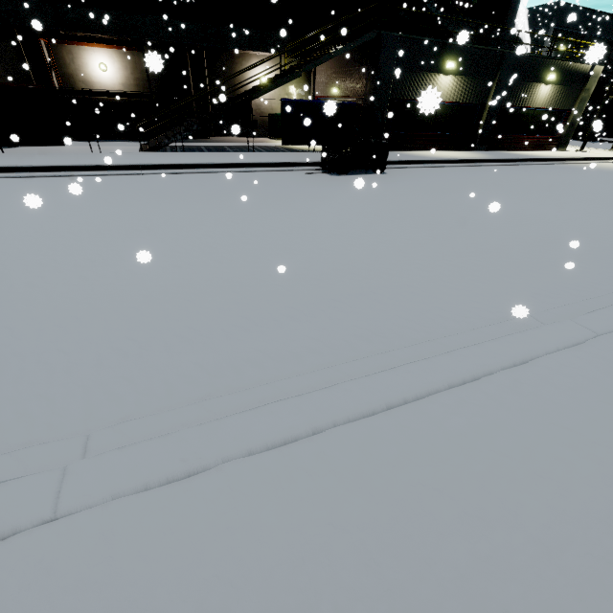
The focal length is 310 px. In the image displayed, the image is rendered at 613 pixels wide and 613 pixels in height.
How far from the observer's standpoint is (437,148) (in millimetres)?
18625

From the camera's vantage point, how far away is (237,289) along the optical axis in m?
4.38

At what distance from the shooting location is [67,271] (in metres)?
4.64

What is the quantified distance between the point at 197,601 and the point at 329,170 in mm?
12565

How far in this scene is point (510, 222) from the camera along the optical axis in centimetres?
777

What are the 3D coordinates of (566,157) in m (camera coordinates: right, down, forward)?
(15.55, -8.91, 18.33)

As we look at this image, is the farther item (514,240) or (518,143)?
(518,143)

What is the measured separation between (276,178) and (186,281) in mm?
7659

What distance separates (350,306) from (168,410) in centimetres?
251

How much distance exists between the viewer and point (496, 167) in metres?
15.7

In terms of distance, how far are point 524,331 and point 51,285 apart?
6021mm

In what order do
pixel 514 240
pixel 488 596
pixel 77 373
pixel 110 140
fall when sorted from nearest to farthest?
pixel 488 596 → pixel 77 373 → pixel 514 240 → pixel 110 140

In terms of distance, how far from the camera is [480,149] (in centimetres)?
1958

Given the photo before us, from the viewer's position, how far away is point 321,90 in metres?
20.6

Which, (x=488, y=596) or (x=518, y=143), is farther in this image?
(x=518, y=143)

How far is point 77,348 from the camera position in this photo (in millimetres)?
3252

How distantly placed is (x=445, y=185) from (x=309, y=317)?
10093mm

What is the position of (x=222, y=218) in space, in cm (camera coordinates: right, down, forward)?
(-191, -200, 698)

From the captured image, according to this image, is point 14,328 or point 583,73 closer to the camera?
point 14,328

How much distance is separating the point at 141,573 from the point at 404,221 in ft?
24.7

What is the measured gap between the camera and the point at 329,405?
2.41m

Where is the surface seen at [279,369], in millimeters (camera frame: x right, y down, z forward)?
(-278, 639, 3123)

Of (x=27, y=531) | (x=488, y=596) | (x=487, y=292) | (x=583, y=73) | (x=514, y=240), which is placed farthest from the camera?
(x=583, y=73)
